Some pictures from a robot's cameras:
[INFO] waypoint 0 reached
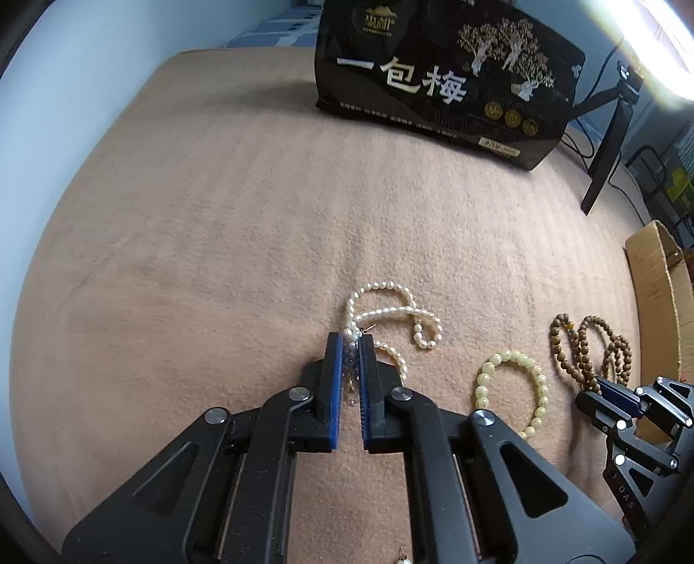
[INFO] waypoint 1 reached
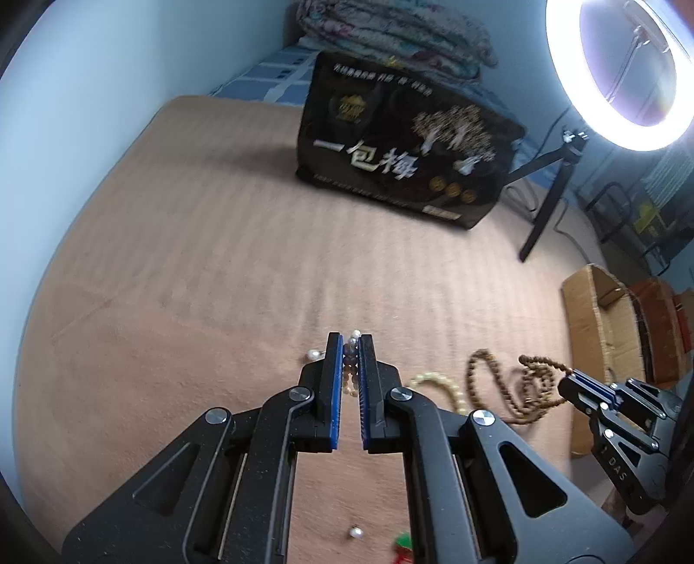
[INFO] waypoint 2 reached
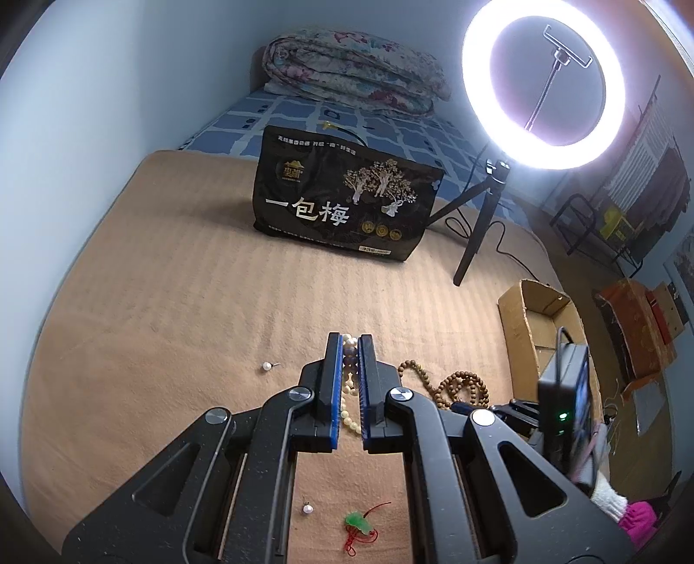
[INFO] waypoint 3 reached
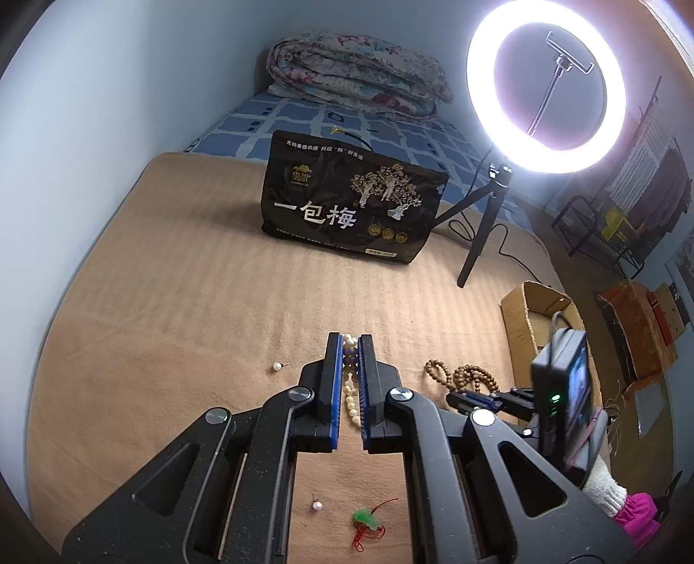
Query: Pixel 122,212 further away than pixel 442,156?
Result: no
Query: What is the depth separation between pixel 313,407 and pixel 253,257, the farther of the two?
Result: The gap is 264 millimetres.
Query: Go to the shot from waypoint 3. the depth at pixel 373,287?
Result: The camera is 362 millimetres from pixel 373,287.
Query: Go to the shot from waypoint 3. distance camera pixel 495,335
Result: Close to 362 millimetres.
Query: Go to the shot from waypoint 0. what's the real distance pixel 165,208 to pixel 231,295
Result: Roughly 91 millimetres in a straight line.
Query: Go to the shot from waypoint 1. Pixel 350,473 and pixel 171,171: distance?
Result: 364 millimetres or so.
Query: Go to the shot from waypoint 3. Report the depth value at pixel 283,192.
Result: I'd estimate 330 millimetres.
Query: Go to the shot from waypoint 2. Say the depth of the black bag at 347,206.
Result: About 344 millimetres.
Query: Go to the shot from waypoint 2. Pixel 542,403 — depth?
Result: That's 126 millimetres.
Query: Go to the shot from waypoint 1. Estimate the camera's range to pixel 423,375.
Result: 207 millimetres from the camera.
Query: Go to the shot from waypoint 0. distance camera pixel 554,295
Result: Roughly 161 millimetres.
